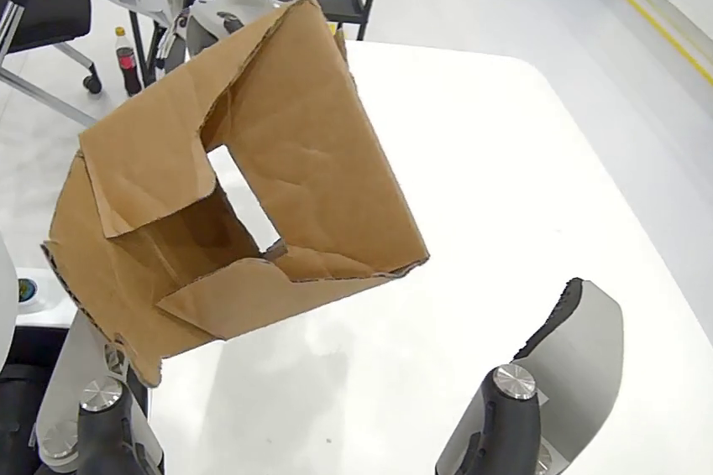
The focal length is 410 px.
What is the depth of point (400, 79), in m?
0.609
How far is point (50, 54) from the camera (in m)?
1.520
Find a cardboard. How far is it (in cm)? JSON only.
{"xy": [149, 244], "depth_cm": 12.2}
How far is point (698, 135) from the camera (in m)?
1.843
